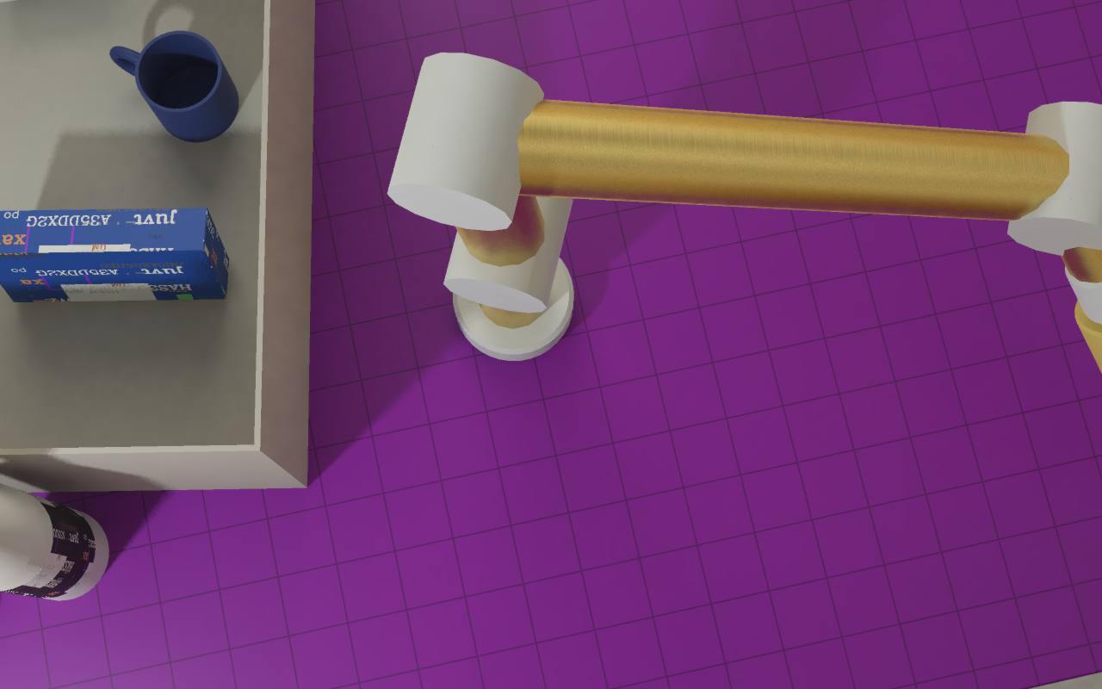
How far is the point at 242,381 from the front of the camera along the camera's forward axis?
52.08 inches

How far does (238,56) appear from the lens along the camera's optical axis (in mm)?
1384

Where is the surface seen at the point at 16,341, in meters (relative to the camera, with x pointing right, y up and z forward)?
(-0.458, 0.003, 1.329)

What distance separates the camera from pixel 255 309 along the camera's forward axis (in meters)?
1.336

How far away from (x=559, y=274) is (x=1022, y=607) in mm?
475

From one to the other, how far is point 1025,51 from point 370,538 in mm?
723

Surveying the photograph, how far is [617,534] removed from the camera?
51.15 inches

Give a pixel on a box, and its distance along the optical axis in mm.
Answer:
(112, 255), 1250 mm

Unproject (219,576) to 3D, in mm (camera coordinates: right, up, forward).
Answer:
(-276, -193, 1291)

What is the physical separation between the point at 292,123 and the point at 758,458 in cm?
47.8

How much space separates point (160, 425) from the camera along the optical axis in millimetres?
1314

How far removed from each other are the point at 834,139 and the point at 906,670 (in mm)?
502

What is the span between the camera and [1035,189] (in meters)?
1.038

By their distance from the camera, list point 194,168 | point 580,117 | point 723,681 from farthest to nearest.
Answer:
point 194,168, point 723,681, point 580,117

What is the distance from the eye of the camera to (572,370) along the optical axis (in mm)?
1328

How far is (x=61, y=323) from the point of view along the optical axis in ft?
4.373

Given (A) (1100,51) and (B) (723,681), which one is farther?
(A) (1100,51)

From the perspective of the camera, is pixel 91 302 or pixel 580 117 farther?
pixel 91 302
